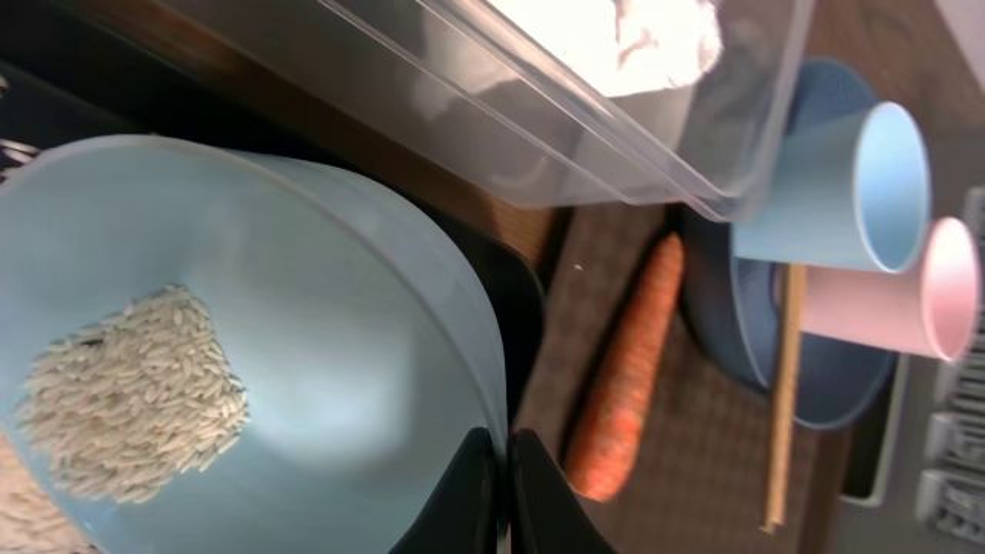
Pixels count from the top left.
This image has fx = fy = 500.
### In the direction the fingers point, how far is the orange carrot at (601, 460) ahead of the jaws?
around 8.7 cm

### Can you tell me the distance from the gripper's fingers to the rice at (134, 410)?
around 10.1 cm

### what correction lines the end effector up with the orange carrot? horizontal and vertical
4.5 cm right; 9.2 cm down

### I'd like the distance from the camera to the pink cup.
around 24.8 cm

